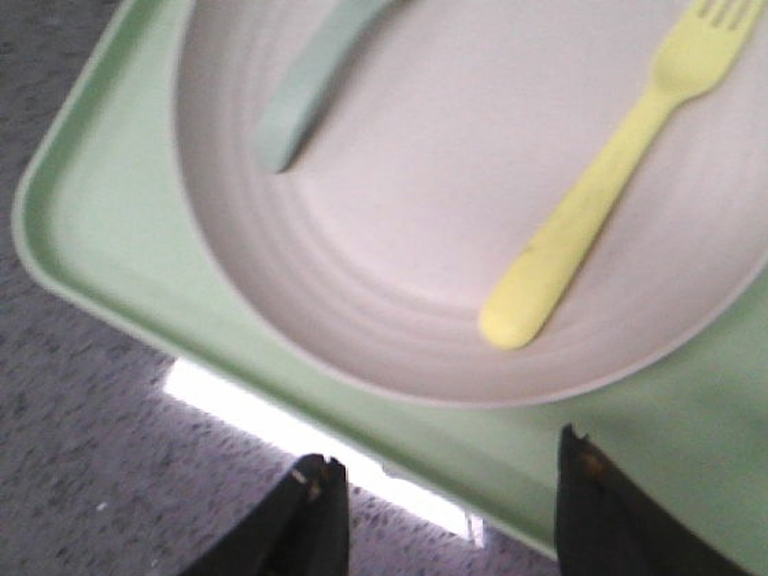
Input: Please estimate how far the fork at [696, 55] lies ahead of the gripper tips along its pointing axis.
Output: 16.8 cm or so.
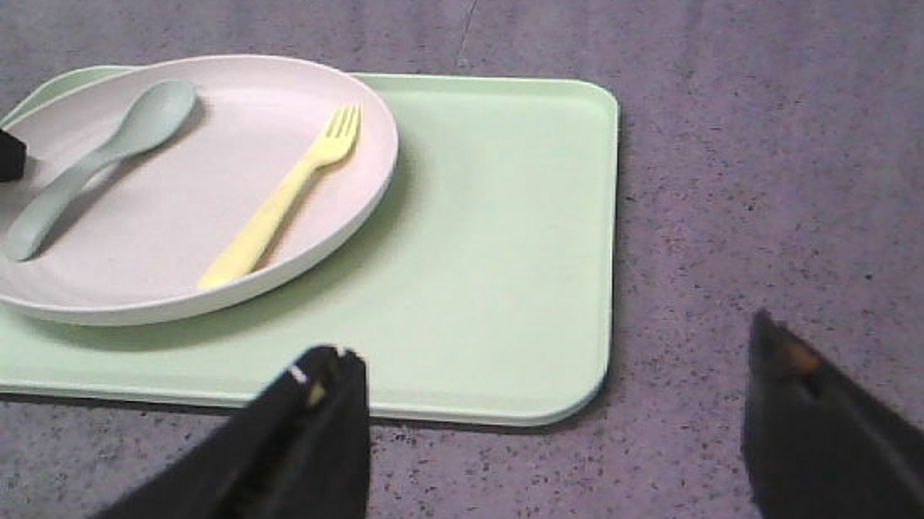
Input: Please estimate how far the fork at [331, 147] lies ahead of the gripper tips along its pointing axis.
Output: 36.2 cm or so.
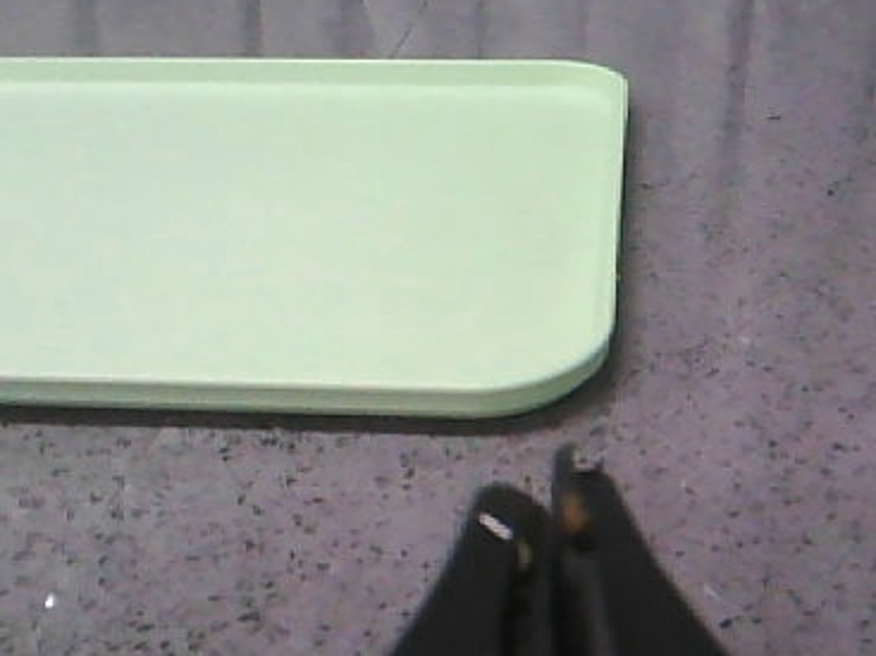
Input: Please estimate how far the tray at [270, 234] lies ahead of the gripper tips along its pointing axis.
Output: 26.6 cm or so.
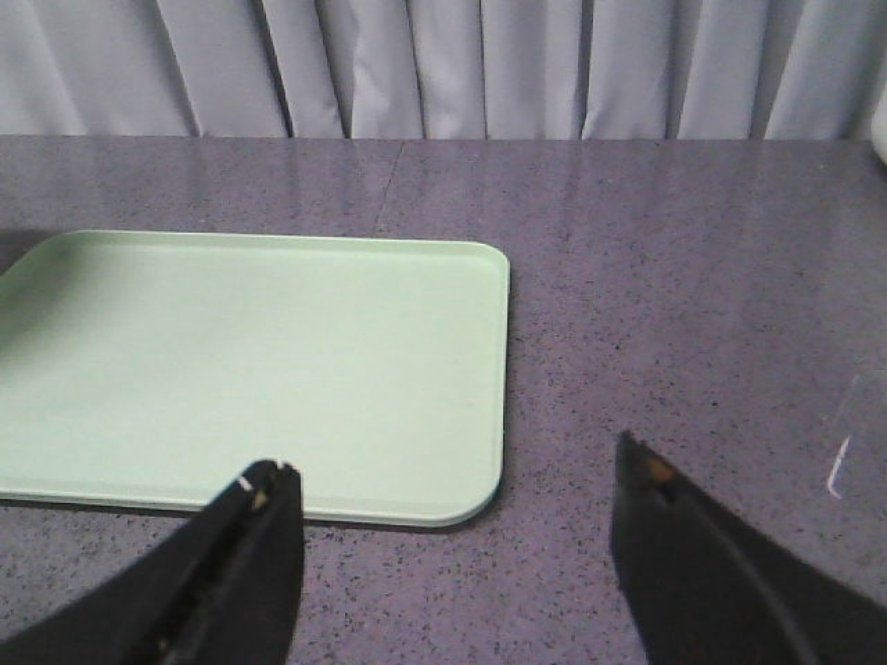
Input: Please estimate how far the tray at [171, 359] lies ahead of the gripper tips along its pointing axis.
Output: 30.2 cm or so.
